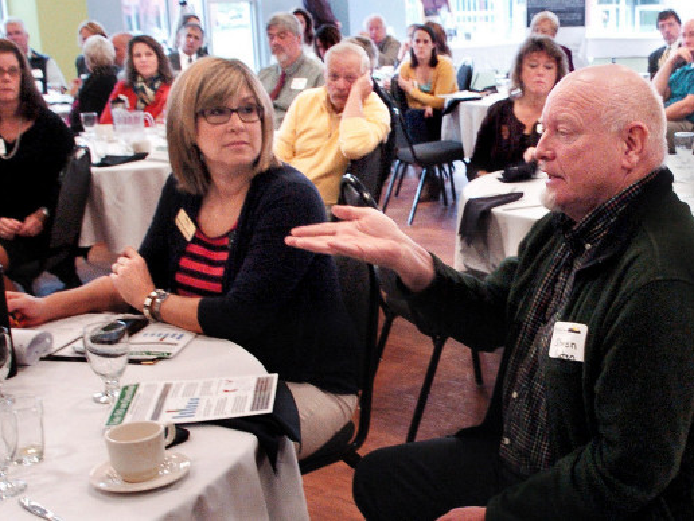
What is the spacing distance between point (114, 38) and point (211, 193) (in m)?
6.62

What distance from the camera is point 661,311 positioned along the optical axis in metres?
1.31

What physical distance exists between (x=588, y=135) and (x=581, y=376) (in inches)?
16.5

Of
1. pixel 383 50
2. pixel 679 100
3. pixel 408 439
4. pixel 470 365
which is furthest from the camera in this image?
pixel 383 50

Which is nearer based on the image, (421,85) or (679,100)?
(679,100)

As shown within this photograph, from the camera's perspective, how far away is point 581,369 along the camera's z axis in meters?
1.43

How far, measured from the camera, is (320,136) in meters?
4.31

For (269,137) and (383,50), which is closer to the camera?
(269,137)

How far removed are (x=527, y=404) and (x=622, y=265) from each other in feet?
1.14

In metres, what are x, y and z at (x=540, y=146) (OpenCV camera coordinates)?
(0.36, -0.21, 1.58)

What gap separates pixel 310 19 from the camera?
32.5 ft

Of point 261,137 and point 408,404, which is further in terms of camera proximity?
point 408,404

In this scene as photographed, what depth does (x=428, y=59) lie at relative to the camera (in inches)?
303

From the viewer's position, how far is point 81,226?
393 centimetres

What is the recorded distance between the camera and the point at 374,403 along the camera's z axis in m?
3.40

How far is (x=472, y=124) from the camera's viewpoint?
20.9 ft

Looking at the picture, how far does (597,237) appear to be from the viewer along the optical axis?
4.97 ft

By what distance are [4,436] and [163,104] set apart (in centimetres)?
478

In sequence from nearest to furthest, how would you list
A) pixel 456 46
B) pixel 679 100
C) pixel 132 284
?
1. pixel 132 284
2. pixel 679 100
3. pixel 456 46

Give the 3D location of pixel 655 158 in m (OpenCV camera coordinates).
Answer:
(0.54, -0.18, 1.49)

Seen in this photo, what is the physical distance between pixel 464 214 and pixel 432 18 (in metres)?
9.37

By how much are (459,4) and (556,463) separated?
12818 millimetres

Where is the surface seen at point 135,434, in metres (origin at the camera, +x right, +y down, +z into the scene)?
(-0.32, 0.26, 1.29)
